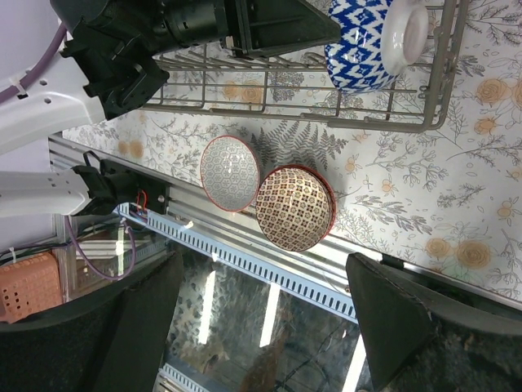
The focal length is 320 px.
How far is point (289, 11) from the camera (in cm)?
27.7
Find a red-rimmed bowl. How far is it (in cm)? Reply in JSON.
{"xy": [296, 210], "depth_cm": 43.6}
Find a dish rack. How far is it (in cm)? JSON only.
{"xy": [205, 85], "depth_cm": 52.6}
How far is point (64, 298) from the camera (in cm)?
7.5
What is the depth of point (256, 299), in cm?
60.0
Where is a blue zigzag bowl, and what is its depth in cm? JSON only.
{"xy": [385, 32], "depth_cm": 27.7}
